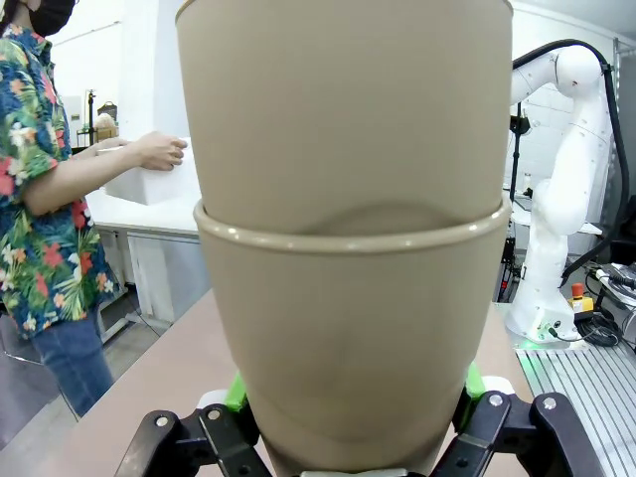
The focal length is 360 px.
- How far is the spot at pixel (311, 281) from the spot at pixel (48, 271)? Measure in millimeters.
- about 700 mm
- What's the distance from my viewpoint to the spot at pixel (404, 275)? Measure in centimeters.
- about 6.4 cm
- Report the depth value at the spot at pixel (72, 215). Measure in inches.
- about 23.3 in
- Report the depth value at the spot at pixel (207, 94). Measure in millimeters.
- about 60 mm
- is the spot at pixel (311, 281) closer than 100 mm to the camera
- yep
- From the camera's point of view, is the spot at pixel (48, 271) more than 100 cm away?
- nope
